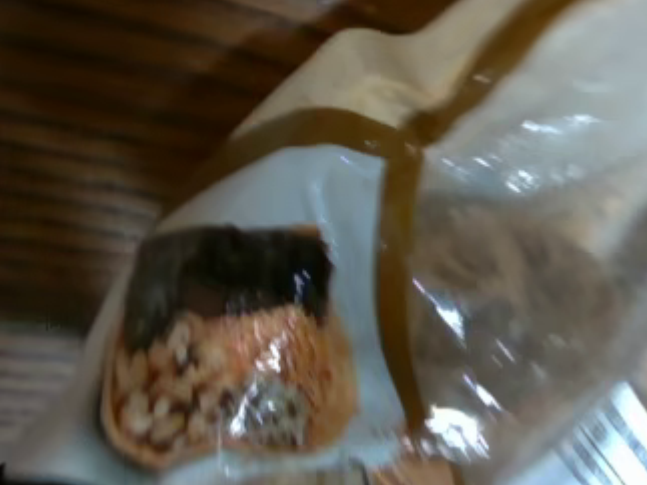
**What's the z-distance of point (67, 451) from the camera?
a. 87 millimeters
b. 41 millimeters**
a

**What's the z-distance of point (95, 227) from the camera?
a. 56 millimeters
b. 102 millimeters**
b

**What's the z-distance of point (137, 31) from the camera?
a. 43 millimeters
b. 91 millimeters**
b

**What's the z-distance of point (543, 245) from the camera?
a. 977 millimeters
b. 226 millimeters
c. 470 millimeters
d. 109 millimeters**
d

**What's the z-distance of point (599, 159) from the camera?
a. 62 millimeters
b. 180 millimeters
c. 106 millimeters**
c

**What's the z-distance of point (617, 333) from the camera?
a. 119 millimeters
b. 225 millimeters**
a

